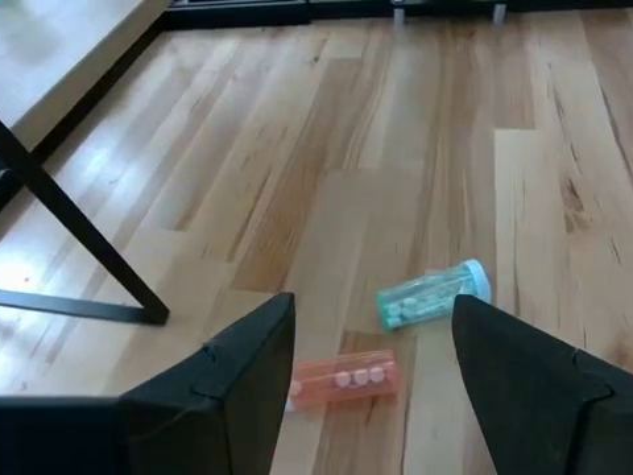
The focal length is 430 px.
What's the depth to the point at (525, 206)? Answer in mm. 283
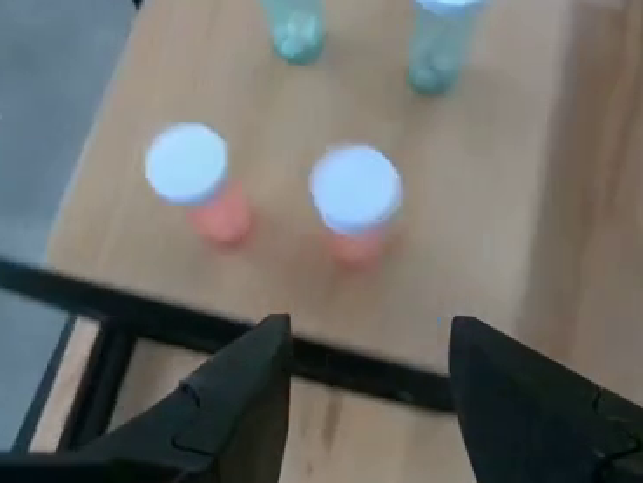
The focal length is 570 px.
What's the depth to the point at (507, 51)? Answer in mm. 246
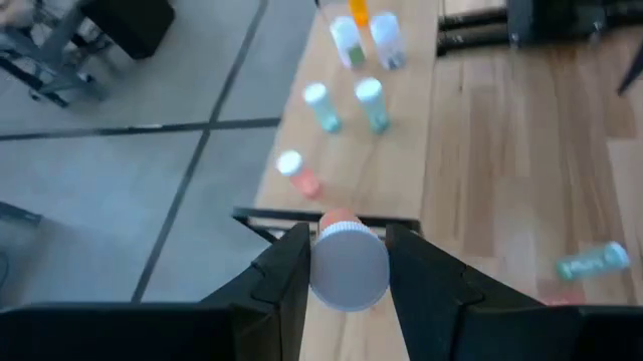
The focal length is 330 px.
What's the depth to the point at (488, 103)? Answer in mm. 502
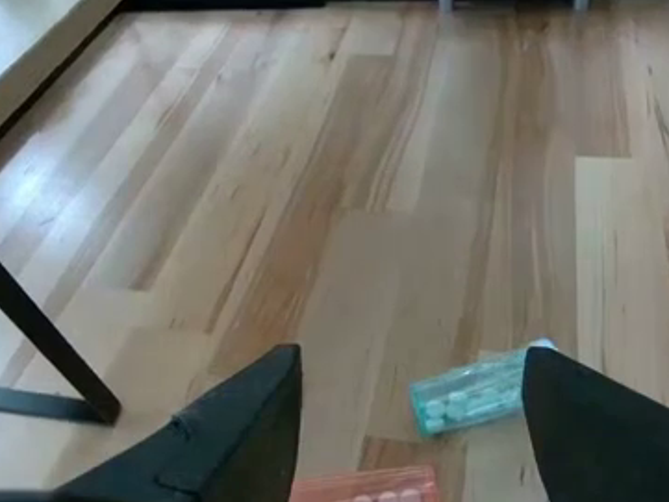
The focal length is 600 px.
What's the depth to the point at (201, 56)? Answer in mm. 499
